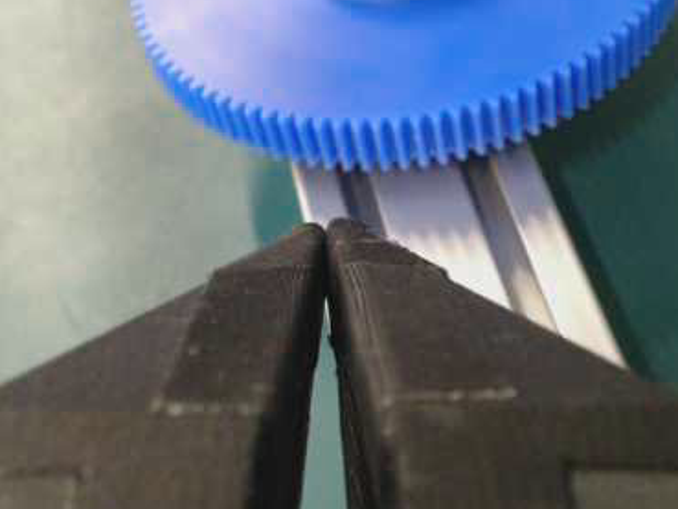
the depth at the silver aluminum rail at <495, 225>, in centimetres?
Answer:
30.9 centimeters
